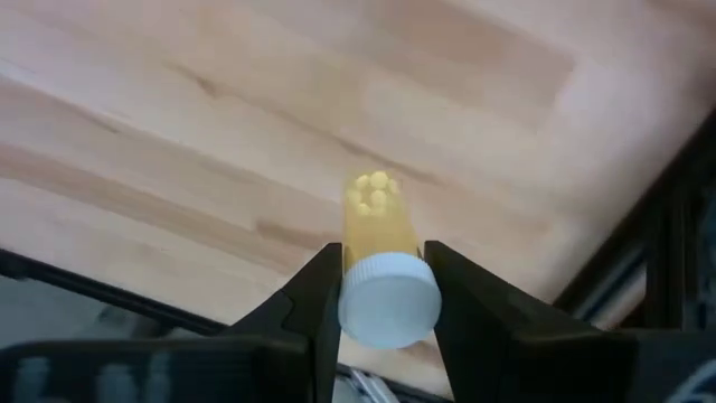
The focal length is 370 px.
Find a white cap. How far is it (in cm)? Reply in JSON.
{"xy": [392, 300], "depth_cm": 8.4}
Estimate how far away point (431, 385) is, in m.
0.312
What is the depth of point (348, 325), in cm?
8.7
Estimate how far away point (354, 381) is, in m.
0.303
